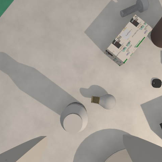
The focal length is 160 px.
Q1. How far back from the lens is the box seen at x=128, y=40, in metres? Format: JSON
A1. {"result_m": 0.328}

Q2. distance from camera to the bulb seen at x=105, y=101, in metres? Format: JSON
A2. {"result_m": 0.335}

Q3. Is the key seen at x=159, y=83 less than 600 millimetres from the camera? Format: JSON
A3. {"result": true}

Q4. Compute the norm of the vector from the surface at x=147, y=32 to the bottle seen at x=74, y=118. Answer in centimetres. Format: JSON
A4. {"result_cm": 23.7}

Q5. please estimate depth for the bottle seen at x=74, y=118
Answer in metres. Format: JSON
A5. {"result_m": 0.245}

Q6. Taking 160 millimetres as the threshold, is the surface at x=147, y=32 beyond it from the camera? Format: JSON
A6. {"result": true}

